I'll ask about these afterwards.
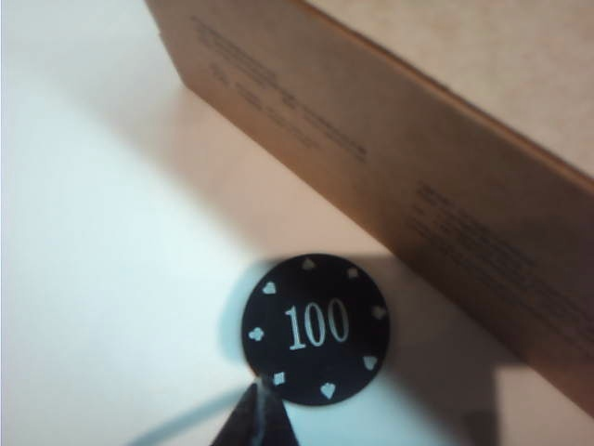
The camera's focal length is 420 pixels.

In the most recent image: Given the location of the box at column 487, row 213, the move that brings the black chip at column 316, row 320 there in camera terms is 2.6 cm to the right, 2.7 cm up and 4.1 cm back.
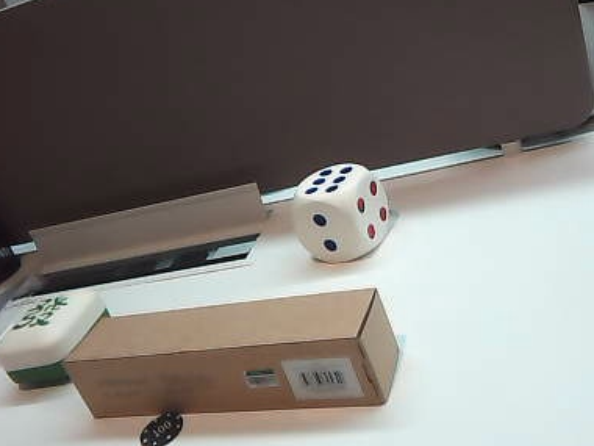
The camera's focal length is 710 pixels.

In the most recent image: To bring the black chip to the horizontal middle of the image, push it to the right.
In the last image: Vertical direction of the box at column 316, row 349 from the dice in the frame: down
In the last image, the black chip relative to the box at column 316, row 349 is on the left.
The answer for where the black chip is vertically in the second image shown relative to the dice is down.
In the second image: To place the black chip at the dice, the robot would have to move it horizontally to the right in the image.
